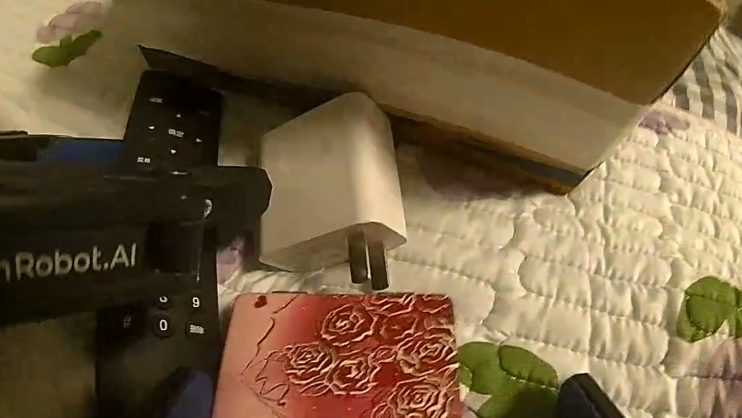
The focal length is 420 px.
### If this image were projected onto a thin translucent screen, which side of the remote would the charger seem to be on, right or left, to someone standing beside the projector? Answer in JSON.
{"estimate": "right"}

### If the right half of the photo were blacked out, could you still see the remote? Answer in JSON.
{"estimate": "yes"}

